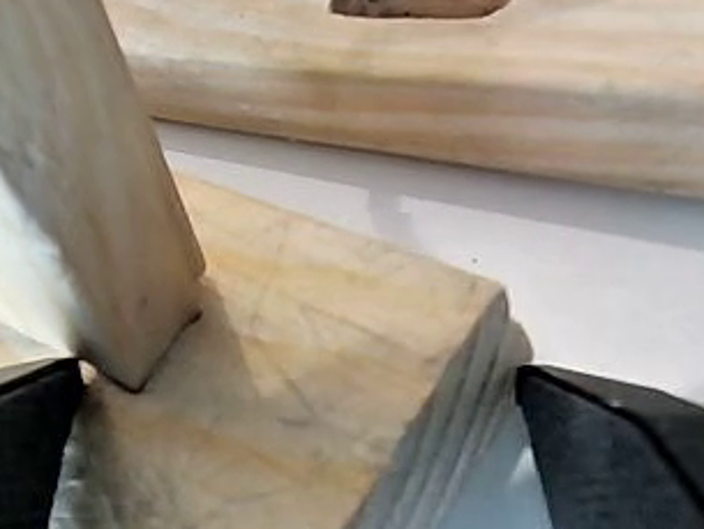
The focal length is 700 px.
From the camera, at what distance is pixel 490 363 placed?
0.097 m

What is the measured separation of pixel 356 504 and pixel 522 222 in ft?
0.234

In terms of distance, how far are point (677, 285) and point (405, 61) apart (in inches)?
2.40

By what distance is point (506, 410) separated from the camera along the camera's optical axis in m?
0.107

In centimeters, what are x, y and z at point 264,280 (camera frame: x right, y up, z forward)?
(-1.3, -0.2, 10.0)

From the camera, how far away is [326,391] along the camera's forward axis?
88mm

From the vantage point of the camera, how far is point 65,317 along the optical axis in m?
0.089

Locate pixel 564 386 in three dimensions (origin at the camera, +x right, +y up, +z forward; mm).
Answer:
(24, -14, 82)

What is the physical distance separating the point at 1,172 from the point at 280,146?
4.02 inches

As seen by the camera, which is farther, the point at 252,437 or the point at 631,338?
the point at 631,338

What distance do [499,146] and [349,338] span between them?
0.191ft

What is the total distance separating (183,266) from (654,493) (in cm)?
6.3

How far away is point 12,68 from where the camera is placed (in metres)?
0.070

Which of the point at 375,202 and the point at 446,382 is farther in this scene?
the point at 375,202

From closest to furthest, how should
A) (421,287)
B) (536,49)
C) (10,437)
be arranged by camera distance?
(10,437) → (421,287) → (536,49)

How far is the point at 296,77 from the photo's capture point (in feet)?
0.484

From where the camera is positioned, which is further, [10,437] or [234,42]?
[234,42]

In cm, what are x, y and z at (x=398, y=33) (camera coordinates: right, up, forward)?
(0.8, 4.3, 13.9)

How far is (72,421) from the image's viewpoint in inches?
3.60

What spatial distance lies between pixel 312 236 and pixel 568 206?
53 mm

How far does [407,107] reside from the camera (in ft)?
0.451

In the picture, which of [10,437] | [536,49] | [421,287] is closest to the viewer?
[10,437]

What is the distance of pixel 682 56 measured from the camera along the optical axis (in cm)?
11.2
